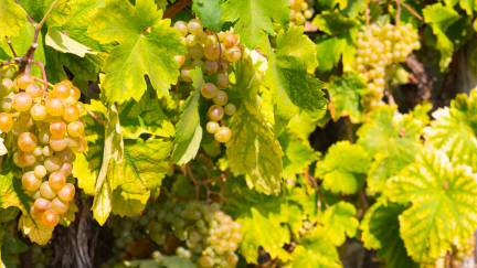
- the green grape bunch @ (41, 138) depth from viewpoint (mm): 709
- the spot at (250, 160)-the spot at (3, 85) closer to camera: spot at (3, 85)
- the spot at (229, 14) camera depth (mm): 728
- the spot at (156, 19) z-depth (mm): 717
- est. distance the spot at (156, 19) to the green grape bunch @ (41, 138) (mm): 158
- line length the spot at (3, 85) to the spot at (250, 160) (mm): 303
